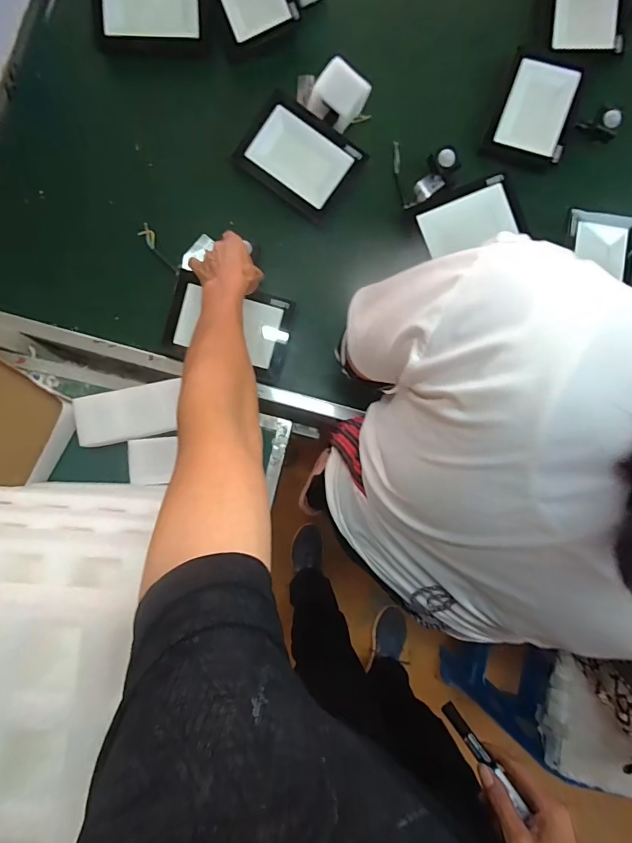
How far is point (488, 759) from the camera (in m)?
0.488
